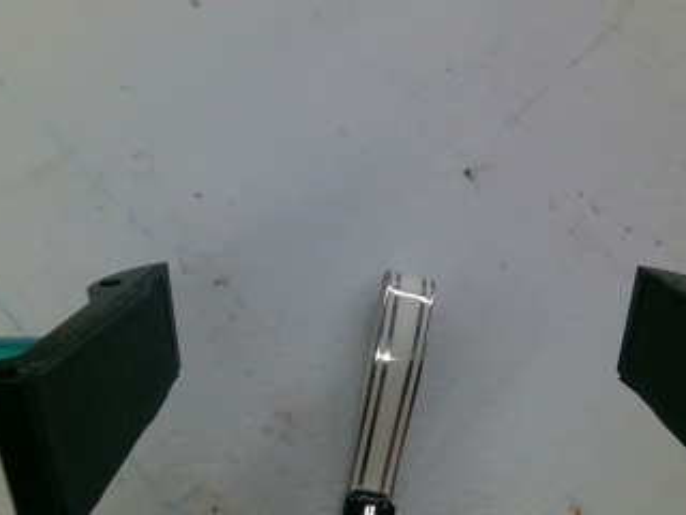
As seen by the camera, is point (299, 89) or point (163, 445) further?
point (299, 89)

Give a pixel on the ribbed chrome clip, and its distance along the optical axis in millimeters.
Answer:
[391,391], 165 millimeters

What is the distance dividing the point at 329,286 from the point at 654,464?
0.447 ft

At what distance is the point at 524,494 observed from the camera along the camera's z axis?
15.9 cm

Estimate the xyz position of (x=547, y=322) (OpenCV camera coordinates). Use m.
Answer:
(0.081, 0.026, 0.182)

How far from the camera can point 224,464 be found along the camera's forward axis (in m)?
0.15

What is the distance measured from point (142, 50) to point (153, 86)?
0.071 feet

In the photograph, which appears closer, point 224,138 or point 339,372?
point 339,372

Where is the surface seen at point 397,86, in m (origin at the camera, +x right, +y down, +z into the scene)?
(0.026, -0.080, 0.218)

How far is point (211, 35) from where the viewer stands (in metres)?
0.22

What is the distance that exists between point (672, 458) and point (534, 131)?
145 millimetres

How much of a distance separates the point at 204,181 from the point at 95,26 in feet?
0.32

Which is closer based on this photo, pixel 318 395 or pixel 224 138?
pixel 318 395

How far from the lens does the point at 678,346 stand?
83 mm

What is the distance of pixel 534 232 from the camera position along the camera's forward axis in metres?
0.20

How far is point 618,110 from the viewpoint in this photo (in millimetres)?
226

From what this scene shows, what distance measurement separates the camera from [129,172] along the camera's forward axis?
19.0 cm

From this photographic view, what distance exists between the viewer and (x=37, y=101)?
7.78 inches
